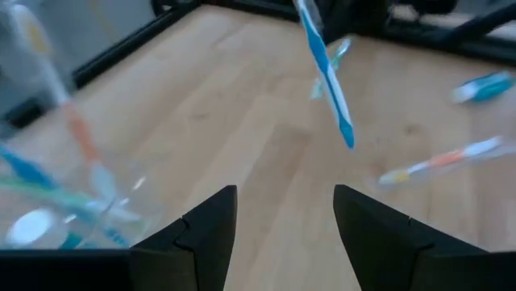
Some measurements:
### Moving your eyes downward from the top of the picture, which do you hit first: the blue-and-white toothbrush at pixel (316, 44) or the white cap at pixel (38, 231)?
the blue-and-white toothbrush

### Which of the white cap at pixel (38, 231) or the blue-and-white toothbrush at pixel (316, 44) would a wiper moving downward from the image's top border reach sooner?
the blue-and-white toothbrush

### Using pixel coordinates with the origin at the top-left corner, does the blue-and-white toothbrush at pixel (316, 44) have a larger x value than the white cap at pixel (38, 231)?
yes

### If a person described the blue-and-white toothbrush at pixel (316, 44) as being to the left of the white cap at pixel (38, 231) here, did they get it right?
no

